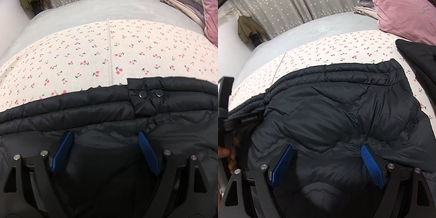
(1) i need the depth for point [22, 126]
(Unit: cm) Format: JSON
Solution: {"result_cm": 11.3}
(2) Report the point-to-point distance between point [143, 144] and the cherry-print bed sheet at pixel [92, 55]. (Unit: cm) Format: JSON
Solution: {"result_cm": 19.0}
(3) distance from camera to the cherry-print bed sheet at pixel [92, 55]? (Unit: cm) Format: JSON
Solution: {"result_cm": 19.3}
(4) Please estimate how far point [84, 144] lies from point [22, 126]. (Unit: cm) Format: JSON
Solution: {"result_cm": 10.4}
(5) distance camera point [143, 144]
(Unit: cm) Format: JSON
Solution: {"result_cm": 9.6}
